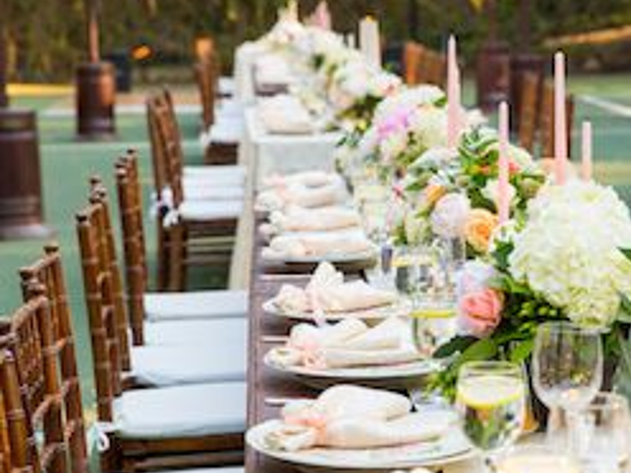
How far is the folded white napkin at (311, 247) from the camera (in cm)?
466.8
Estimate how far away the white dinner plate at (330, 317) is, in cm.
366.0
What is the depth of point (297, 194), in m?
5.570
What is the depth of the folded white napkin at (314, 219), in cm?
508.2
